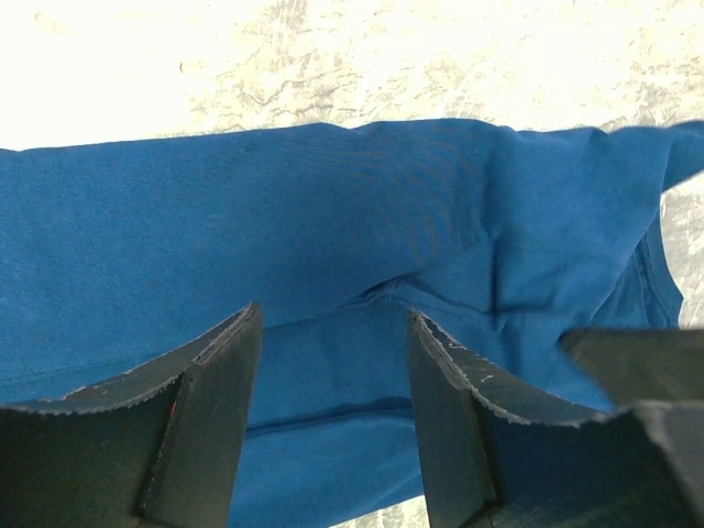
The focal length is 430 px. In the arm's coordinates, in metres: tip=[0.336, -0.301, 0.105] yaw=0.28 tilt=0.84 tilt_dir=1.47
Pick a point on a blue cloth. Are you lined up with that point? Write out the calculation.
Blue cloth: pixel (521, 237)
Going straight down, the gripper lands at: (282, 284)
Offset right in the picture ≈ 0.133 m
Offset up in the picture ≈ 0.025 m
Picture right, in the arm's axes = (cos(yaw), sin(yaw)) = (cos(0.28), sin(0.28)) = (0.961, 0.276)
Picture up, in the arm's axes = (-sin(yaw), cos(yaw)) = (-0.276, 0.961)
Move = offset right · picture right + offset up · picture up = 0.133 · (0.961, 0.276) + 0.025 · (-0.276, 0.961) = (0.121, 0.061) m
Target = tip + move = (0.336, -0.301) + (0.121, 0.061) = (0.457, -0.240) m
Length of the move = √(0.121² + 0.061²) = 0.136 m
Lined up (within 0.02 m)? 0.136 ≥ 0.02, so no
